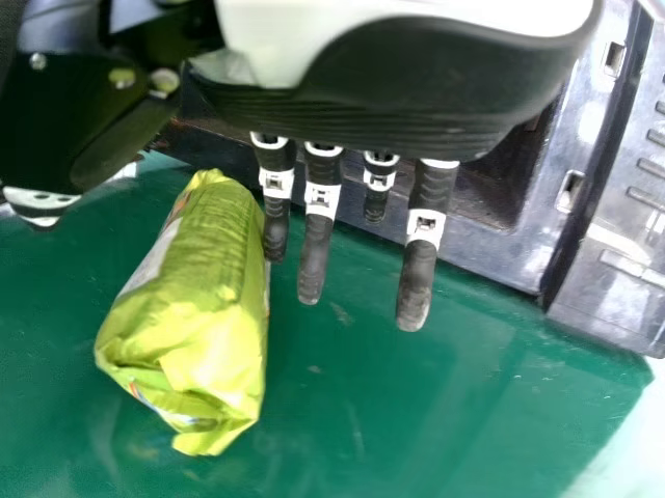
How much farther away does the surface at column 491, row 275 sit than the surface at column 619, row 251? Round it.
Close to 6 centimetres.
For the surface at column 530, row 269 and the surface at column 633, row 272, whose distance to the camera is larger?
It would be the surface at column 530, row 269.
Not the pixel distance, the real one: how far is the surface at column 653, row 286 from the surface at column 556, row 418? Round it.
roughly 10 centimetres
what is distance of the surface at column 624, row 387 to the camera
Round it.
It's roughly 18 centimetres from the lens.
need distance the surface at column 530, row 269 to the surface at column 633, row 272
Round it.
I get 7 centimetres.
